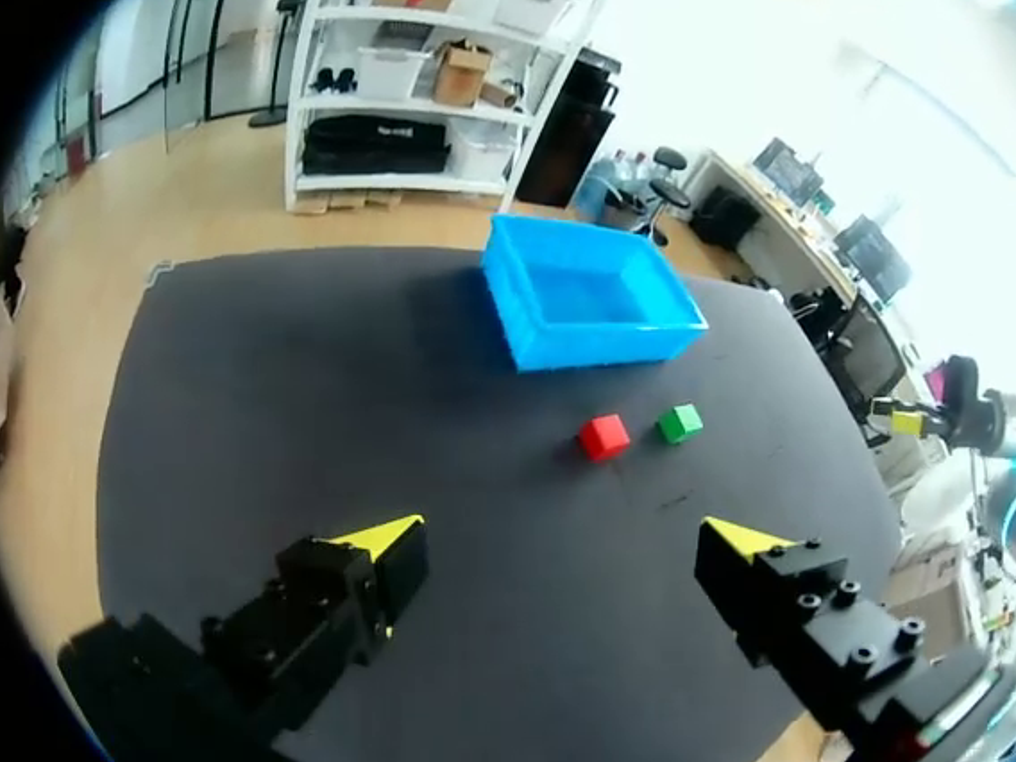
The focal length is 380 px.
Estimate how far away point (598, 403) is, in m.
0.379
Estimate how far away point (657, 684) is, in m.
0.233
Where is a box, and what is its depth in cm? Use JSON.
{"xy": [587, 333], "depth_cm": 33.8}
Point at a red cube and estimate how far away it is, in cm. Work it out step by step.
Pixel: (601, 435)
Endpoints: (582, 448), (625, 426)
Span in the image = √((625 − 582)² + (448 − 426)²) = 48 px
Actual span ≈ 4.3 cm
Depth = focal length × actual span ÷ span in the image = 380 × 4.3 ÷ 48 = 34.0 cm
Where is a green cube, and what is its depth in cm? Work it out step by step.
Pixel: (680, 421)
Endpoints: (660, 433), (698, 413)
Span in the image = √((698 − 660)² + (433 − 413)²) = 43 px
Actual span ≈ 4.6 cm
Depth = focal length × actual span ÷ span in the image = 380 × 4.6 ÷ 43 = 40.7 cm
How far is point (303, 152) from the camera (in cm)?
113.7
